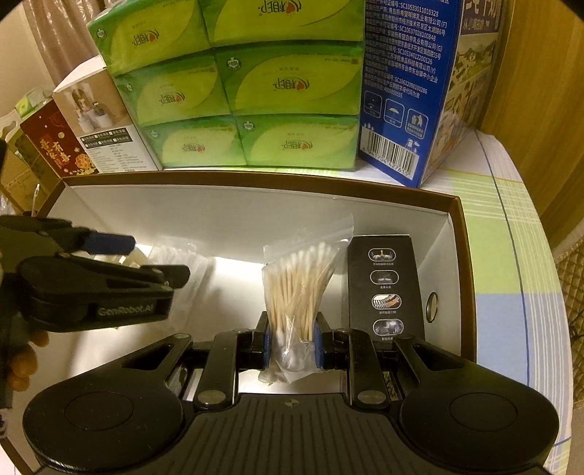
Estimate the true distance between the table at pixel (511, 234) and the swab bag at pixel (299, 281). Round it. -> 11 inches
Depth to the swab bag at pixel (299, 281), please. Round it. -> 5 inches
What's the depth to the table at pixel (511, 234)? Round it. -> 10 inches
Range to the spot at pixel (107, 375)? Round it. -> 2 inches
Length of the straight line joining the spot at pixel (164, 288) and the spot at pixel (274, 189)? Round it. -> 3 inches
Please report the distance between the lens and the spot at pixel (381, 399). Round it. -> 2 inches
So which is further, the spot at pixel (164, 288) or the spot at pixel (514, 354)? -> the spot at pixel (514, 354)
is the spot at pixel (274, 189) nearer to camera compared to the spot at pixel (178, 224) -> yep
